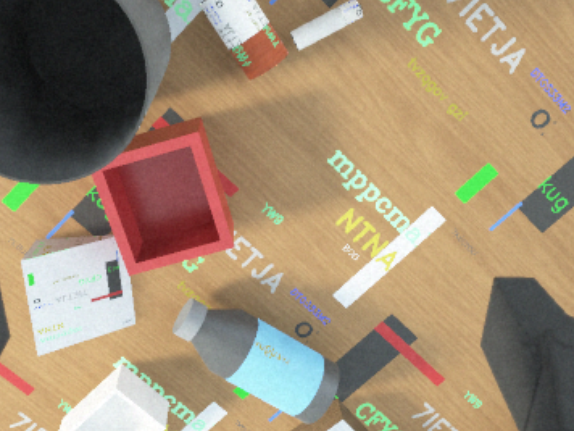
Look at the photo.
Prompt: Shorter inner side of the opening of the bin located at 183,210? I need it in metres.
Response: 0.062

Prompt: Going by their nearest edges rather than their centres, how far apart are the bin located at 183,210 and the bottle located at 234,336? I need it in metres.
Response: 0.042

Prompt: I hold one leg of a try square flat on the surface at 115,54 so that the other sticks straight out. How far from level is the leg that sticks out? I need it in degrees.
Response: 90

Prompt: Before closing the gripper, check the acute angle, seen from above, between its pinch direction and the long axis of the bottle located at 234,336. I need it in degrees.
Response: 33

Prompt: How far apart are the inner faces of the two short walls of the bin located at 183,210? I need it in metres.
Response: 0.071

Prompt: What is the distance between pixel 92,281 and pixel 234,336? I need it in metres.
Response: 0.117

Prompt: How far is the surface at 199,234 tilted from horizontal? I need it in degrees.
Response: 89

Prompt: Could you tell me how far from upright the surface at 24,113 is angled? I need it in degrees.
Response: 1

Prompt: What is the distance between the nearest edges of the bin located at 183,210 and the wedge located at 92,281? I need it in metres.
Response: 0.005

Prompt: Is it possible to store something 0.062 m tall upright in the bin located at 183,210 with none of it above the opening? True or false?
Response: False

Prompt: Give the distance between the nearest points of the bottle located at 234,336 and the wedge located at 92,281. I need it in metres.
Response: 0.038

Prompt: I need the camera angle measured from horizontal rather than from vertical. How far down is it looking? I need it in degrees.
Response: 69

